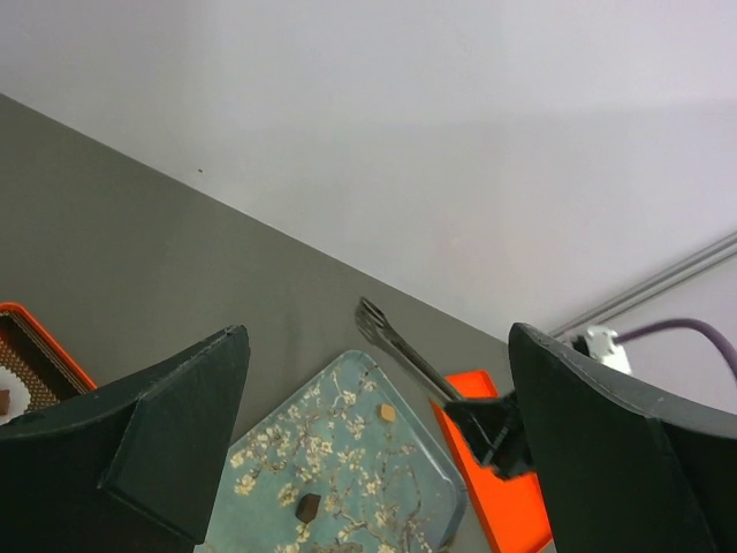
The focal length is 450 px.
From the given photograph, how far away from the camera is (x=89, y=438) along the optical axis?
70 millimetres

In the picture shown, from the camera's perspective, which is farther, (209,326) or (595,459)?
(209,326)

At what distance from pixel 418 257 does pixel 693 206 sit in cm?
49.7

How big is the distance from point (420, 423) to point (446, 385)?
0.22m

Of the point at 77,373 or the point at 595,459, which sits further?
the point at 77,373

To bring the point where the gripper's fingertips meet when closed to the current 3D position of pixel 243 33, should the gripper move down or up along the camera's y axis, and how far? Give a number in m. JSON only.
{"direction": "up", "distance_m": 0.312}

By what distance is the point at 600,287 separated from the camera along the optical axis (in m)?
0.96

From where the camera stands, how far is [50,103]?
0.59 metres

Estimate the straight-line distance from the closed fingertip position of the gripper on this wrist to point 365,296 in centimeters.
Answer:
69.1

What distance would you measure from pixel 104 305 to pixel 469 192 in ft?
1.80

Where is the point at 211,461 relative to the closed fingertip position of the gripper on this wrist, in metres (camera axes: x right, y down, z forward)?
(-0.044, 0.030, -0.031)

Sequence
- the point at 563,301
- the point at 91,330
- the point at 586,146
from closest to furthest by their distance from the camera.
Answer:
the point at 91,330
the point at 586,146
the point at 563,301

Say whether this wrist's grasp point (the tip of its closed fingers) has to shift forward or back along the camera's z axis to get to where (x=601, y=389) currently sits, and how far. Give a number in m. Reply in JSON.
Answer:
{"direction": "back", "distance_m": 0.060}

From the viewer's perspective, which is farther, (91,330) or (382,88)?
(382,88)

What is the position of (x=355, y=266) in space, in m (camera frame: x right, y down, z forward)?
(-0.037, -0.020, 0.867)

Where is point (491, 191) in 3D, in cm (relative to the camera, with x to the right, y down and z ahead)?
(19.3, -14.1, 74.3)

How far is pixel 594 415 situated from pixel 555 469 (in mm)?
28

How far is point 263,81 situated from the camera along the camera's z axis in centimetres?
58.3

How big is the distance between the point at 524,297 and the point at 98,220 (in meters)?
0.80

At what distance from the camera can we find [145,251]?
58.6 cm

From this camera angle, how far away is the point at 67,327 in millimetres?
475

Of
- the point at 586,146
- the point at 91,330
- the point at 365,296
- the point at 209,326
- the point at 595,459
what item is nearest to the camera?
the point at 595,459

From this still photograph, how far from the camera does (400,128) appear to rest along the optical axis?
645 mm

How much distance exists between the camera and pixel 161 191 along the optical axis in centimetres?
65.9

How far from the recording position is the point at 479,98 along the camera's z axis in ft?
2.02

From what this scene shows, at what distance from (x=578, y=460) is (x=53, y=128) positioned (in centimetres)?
73.2

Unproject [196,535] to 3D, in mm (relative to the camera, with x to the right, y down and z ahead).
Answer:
(-44, 63, 109)
